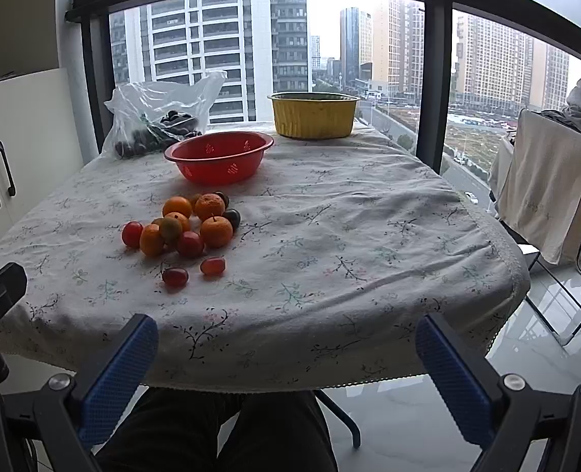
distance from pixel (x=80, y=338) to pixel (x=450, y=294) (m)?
0.368
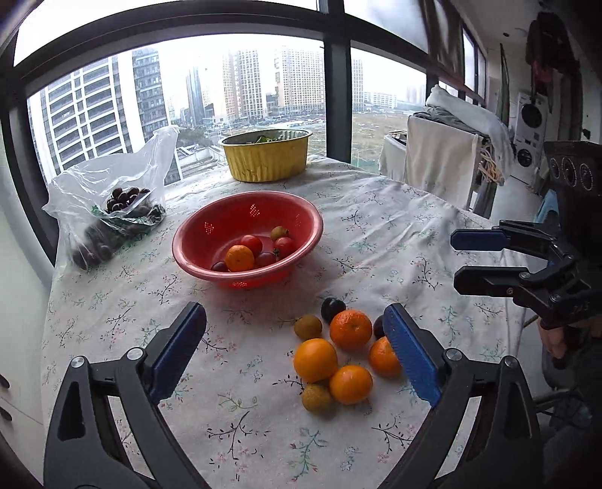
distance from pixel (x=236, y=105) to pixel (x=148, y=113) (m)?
0.307
